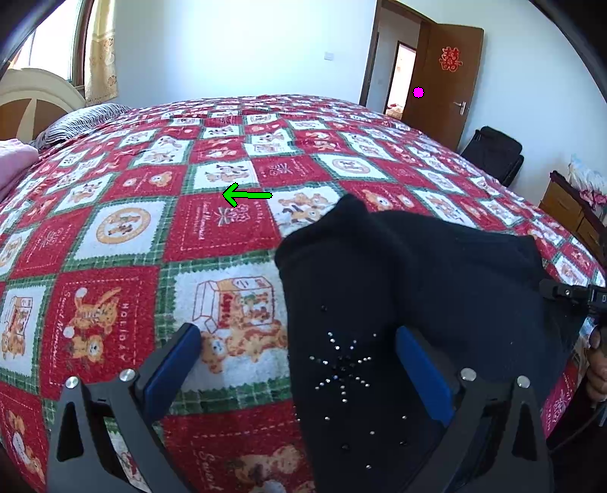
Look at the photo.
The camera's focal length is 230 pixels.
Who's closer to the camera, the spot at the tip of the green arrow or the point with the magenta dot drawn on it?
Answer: spot at the tip of the green arrow
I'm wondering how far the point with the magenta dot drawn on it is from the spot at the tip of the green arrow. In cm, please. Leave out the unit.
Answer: 312
